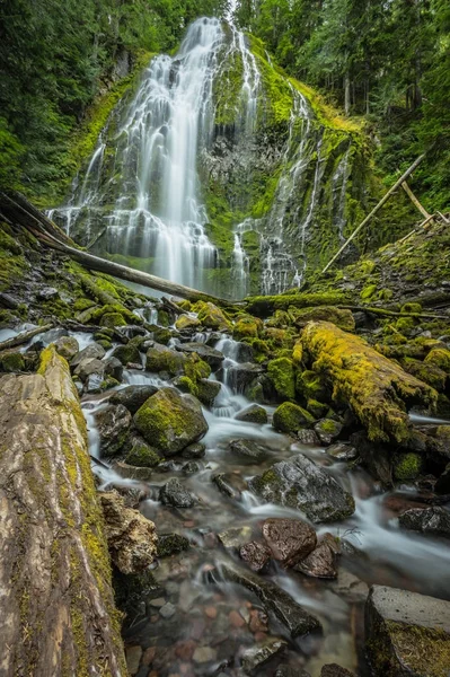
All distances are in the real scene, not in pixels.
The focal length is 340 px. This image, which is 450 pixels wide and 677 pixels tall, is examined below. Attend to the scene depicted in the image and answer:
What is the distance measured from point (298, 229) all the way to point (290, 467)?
1633cm

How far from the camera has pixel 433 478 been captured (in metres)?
3.54

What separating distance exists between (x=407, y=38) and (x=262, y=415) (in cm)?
1287

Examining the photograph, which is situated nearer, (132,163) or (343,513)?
(343,513)

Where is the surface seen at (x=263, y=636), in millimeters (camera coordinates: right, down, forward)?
(231, 1798, 2023)

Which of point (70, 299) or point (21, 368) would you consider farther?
point (70, 299)

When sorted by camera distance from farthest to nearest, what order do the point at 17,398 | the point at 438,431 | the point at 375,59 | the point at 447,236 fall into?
1. the point at 375,59
2. the point at 447,236
3. the point at 438,431
4. the point at 17,398

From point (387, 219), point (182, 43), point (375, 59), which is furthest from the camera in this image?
point (182, 43)

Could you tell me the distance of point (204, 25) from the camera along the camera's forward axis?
34.0 meters

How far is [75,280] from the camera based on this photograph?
934 centimetres

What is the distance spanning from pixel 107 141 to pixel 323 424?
79.3ft

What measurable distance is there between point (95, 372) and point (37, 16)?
282 inches

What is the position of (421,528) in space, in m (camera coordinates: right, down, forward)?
(1.72, 1.67, 2.94)

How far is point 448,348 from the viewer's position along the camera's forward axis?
583cm

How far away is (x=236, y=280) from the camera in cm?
1805

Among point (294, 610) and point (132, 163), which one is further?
point (132, 163)

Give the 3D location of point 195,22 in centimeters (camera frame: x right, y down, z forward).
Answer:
(-306, -3301, 3503)

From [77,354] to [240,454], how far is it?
10.7 feet

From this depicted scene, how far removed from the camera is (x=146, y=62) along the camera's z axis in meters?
28.2

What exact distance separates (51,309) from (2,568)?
7.39m

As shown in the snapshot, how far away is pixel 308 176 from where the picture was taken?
60.3 ft

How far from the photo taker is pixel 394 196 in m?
15.0

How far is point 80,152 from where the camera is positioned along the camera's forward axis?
69.6 ft
